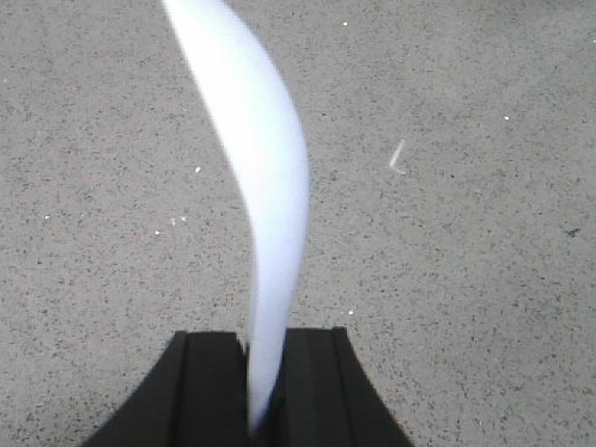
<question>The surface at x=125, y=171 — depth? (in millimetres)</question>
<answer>438 millimetres</answer>
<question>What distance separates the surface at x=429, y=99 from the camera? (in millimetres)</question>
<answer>530 millimetres</answer>
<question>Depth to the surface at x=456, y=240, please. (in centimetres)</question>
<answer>45.6 centimetres</answer>
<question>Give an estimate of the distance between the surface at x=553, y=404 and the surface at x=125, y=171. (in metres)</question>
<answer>0.338 metres</answer>
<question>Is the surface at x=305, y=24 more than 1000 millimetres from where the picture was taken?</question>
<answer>no</answer>
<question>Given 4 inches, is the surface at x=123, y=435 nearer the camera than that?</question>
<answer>yes</answer>
